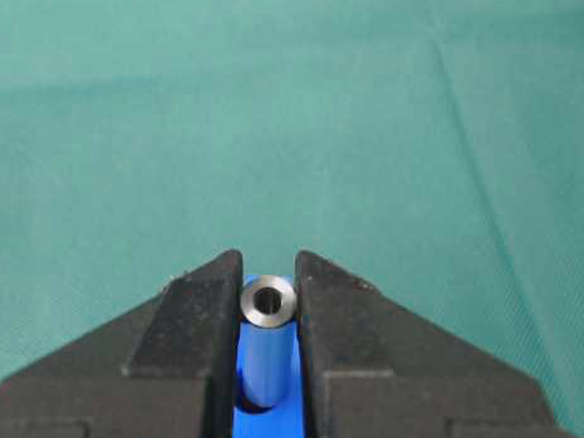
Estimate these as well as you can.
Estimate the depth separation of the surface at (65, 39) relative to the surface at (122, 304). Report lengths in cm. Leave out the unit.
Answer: 6.3
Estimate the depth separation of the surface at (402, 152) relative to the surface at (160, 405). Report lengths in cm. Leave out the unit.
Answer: 21.1
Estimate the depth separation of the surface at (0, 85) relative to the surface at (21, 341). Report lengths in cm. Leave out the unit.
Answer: 5.7
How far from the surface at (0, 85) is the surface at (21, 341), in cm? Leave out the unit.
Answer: 11.1
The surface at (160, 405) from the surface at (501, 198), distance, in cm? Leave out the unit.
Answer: 22.0
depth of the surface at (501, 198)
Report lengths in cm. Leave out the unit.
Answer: 28.8
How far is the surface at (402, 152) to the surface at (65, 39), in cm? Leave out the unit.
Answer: 14.3
